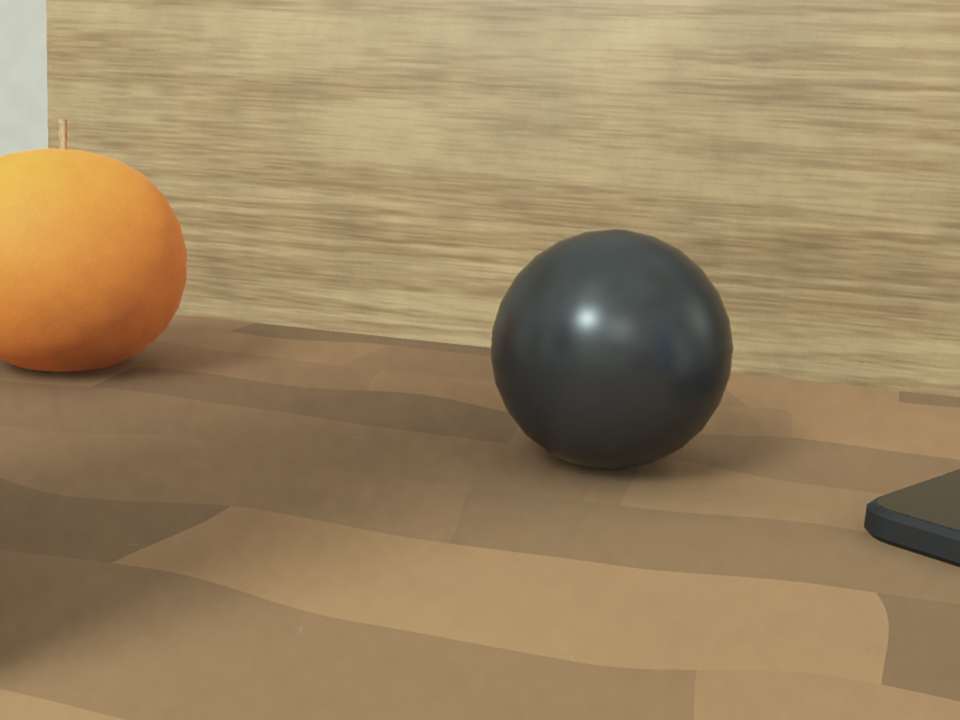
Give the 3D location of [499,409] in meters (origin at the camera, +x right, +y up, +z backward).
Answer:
(0.007, -0.017, -0.369)

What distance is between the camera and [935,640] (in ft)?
0.68

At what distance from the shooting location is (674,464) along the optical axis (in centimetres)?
31.5

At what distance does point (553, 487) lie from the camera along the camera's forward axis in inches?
11.25

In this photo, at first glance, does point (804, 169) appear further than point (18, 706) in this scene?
Yes

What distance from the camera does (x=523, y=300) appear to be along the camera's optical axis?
11.24 inches

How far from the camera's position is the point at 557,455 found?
0.30 metres

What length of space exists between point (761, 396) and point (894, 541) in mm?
164

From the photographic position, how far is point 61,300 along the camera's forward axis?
0.35 metres

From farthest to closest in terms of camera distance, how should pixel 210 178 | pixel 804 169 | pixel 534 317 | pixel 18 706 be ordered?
1. pixel 210 178
2. pixel 804 169
3. pixel 534 317
4. pixel 18 706

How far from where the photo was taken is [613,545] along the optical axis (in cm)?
24.6

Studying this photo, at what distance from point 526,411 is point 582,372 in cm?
2.3

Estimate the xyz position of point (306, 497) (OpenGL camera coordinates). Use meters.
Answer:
(-0.042, -0.034, -0.265)

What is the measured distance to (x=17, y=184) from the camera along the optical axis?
0.35m

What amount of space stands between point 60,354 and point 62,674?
0.21 m

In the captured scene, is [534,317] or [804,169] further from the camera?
[804,169]

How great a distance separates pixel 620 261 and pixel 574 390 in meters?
0.04

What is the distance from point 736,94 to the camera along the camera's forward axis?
0.57m

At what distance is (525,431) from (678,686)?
124mm

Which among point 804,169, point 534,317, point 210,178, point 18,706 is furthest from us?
point 210,178

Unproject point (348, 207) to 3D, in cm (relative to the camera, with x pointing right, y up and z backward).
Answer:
(-7.6, 8.8, -62.9)

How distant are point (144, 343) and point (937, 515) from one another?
0.26 m
